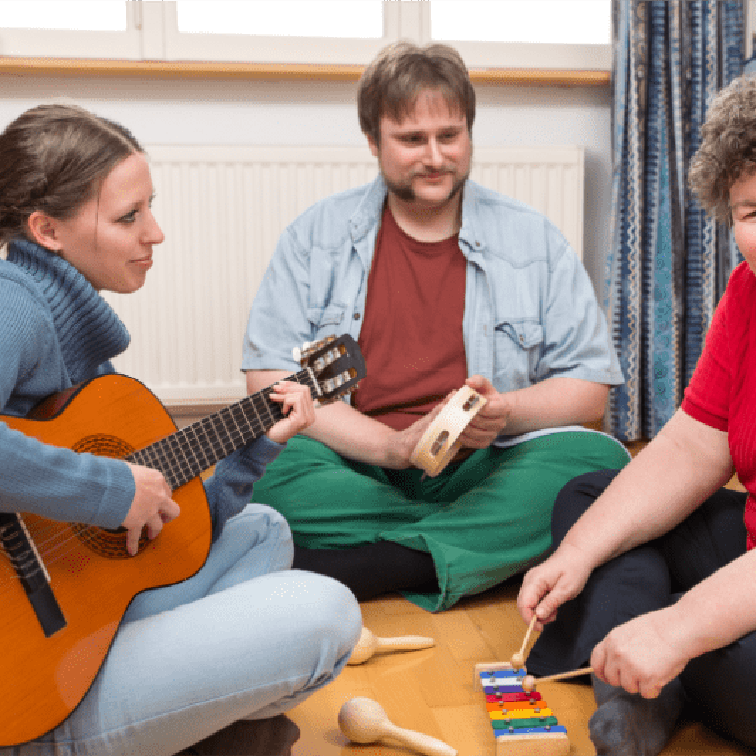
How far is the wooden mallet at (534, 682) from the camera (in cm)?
123.0
